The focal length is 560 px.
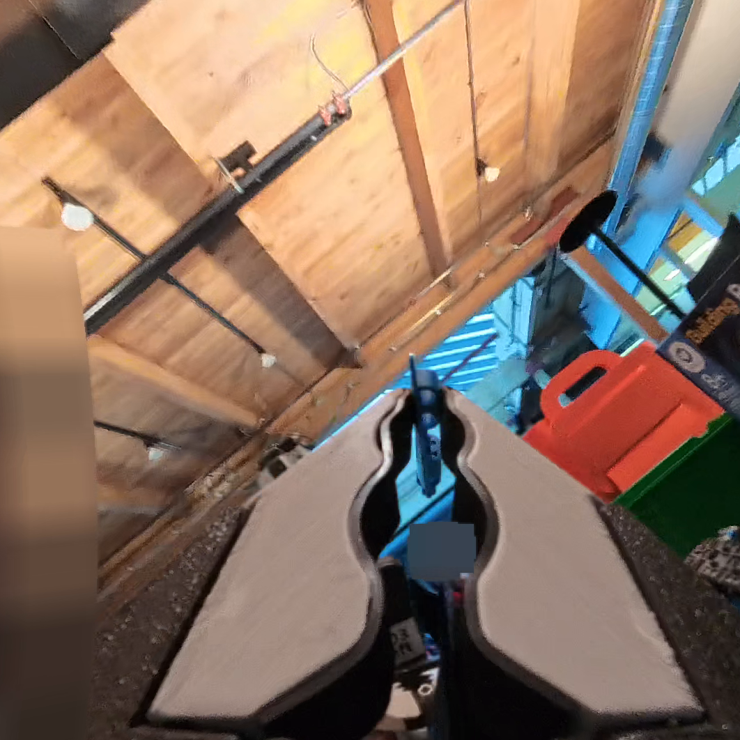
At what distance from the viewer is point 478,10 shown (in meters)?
3.86

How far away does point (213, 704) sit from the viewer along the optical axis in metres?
0.06

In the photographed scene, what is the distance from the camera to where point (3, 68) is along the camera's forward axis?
5.714ft

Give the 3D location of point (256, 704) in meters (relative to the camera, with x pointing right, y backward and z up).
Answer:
(-0.013, -0.061, -0.039)

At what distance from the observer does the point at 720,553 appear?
0.30 metres

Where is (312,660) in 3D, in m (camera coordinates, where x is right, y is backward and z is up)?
(-0.007, -0.066, -0.037)

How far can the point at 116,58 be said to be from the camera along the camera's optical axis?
8.176 feet

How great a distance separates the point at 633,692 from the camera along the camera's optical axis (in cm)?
5.7

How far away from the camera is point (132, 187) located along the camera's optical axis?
10.683 ft

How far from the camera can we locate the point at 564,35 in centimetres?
413.2

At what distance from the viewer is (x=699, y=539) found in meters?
0.60

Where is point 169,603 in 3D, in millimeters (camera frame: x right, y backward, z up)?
(-27, -77, -33)
